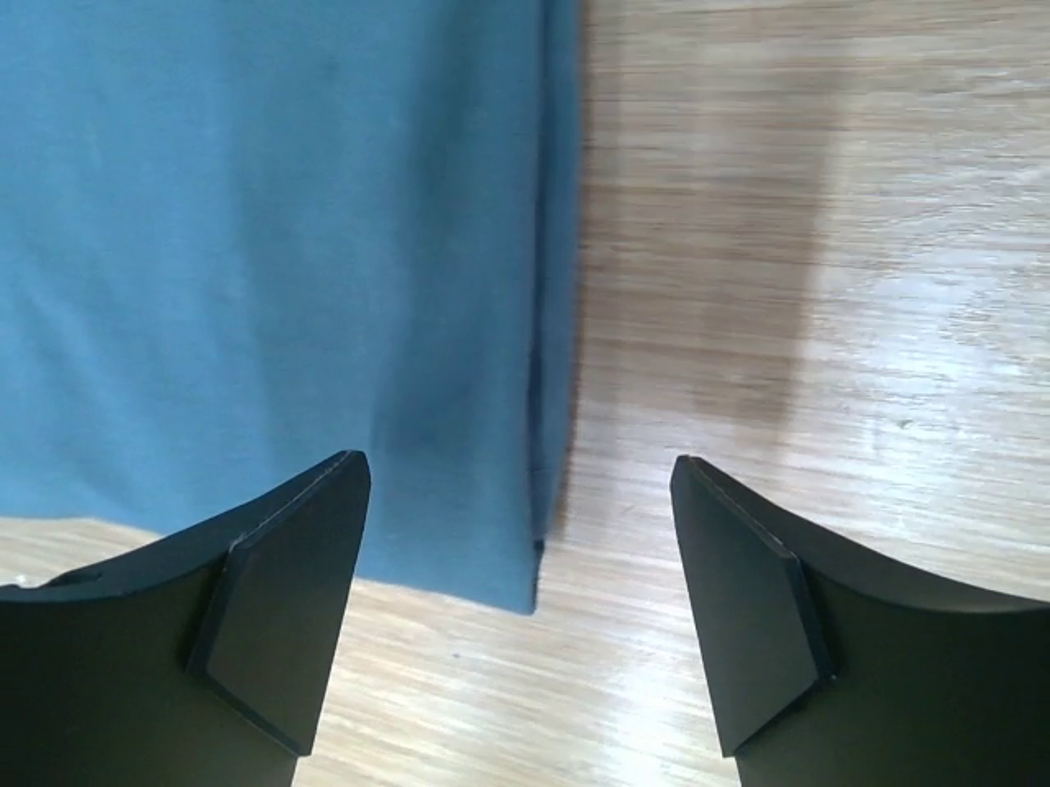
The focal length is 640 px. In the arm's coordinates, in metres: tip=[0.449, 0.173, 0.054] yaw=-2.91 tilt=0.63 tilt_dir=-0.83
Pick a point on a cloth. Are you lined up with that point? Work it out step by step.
Cloth: pixel (289, 213)
Going straight down, the gripper lands at: (555, 423)
Gap right in the image ≈ -0.073 m
Gap up in the image ≈ 0.054 m
Image right, in the arm's axes = (cos(yaw), sin(yaw)) = (cos(-2.91), sin(-2.91)) = (-0.973, -0.230)
Image up, in the arm's axes = (-sin(yaw), cos(yaw)) = (0.230, -0.973)
Move = gap right × image right + gap up × image up = -0.073 × (-0.973, -0.230) + 0.054 × (0.230, -0.973) = (0.083, -0.036) m
Target = tip + move = (0.449, 0.173) + (0.083, -0.036) = (0.532, 0.137) m
Distance to move = √(0.083² + (-0.036)²) = 0.090 m
Lined up (within 0.02 m)? 0.090 ≥ 0.02, so no
